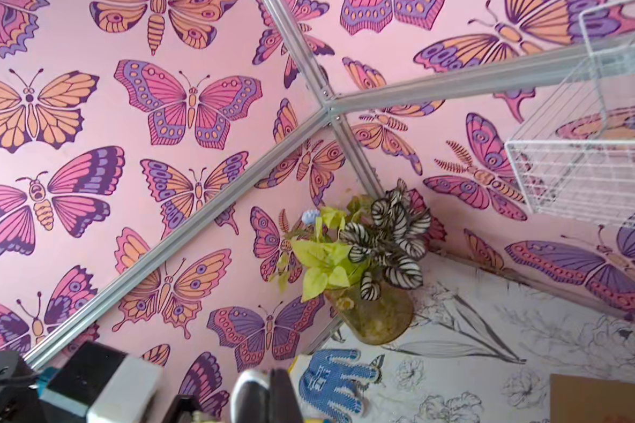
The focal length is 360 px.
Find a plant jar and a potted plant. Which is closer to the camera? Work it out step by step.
Plant jar: at (378, 320), depth ~ 72.5 cm
Potted plant: at (359, 247), depth ~ 60.4 cm
Depths: 60.4 < 72.5
Closer to the camera: potted plant
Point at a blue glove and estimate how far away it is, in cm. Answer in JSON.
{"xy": [327, 385], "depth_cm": 73.3}
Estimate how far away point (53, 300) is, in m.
0.69
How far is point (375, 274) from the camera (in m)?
0.62
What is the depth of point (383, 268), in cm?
63.0
